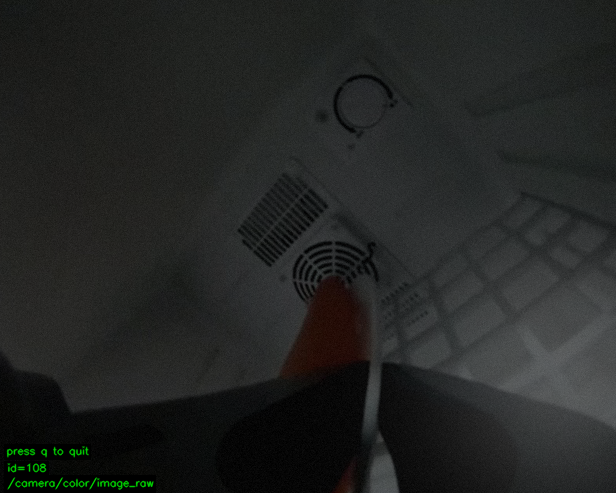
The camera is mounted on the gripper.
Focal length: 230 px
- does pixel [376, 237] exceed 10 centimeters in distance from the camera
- Yes.
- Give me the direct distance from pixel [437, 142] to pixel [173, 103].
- Pixel [173, 103] lies at a distance from pixel [437, 142] of about 18.6 centimeters.
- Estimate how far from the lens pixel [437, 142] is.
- The camera is separated from pixel [437, 142] by 15.4 centimeters.
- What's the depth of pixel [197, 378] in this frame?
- The image puts pixel [197, 378] at a depth of 25.0 centimeters.
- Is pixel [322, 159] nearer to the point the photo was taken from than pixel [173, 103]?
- No.
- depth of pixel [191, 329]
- From where the picture was taken, pixel [191, 329] is about 28.0 centimeters away.
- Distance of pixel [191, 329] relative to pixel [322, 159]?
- Measured point to point, pixel [322, 159] and pixel [191, 329] are 24.6 centimeters apart.
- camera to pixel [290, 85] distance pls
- From the look of it, pixel [290, 85] is 16.9 centimeters from the camera.
